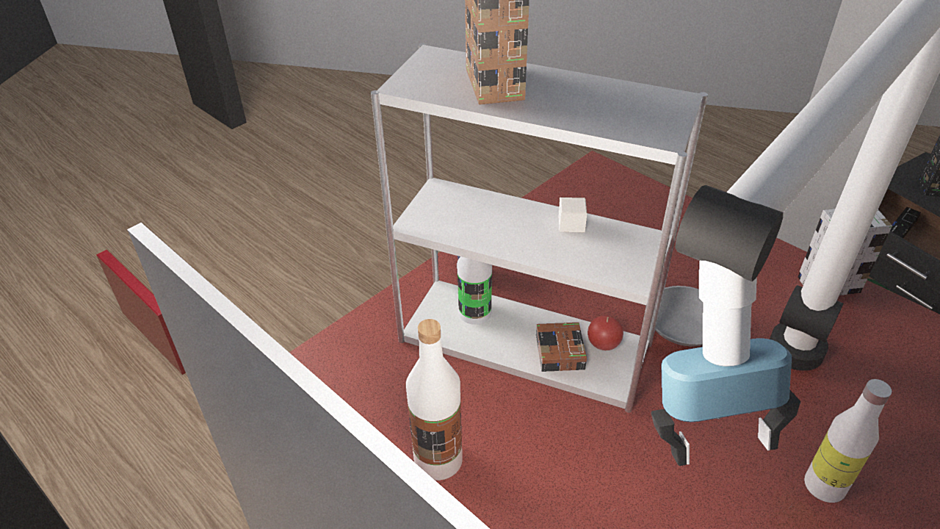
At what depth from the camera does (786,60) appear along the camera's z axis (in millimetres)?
3554

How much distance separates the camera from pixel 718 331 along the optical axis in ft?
2.49

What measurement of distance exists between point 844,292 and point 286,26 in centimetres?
335.1

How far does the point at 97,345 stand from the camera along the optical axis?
261.5 centimetres

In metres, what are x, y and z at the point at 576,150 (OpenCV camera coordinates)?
(0.495, -0.529, 3.489)

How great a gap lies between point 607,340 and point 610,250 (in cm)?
20.4

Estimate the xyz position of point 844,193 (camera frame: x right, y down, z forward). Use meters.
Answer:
(0.574, -0.108, 1.145)

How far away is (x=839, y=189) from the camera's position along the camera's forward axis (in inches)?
105.66

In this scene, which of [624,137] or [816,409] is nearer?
[624,137]

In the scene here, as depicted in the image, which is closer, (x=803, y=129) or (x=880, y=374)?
(x=803, y=129)

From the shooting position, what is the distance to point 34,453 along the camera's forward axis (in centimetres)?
228.8

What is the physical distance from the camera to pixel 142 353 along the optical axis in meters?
2.58

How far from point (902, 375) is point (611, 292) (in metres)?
0.59

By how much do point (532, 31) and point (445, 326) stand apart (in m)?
2.71

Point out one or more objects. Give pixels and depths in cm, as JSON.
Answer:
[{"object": "bottle", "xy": [474, 290], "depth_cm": 131.1}]

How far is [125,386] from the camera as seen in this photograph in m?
2.48

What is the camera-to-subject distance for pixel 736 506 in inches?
43.70

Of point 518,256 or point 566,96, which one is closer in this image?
point 566,96
